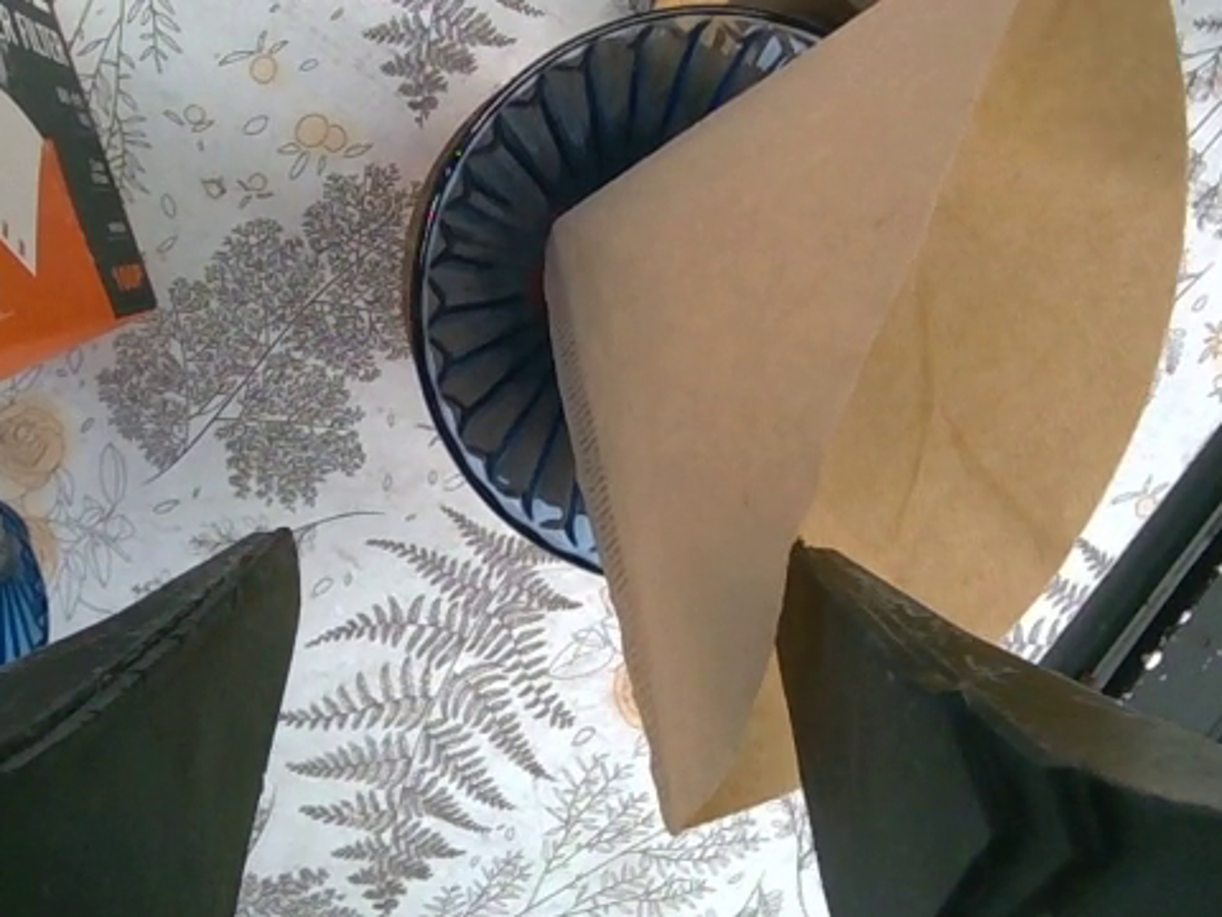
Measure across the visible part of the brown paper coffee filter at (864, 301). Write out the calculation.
Real span ≈ 8.6 cm
Edge pixels: (732, 105), (1049, 576)
Span in pixels = √((1049 − 732)² + (576 − 105)²) = 568 px
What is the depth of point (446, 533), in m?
0.384
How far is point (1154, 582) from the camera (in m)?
0.413
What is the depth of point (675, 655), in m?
0.157
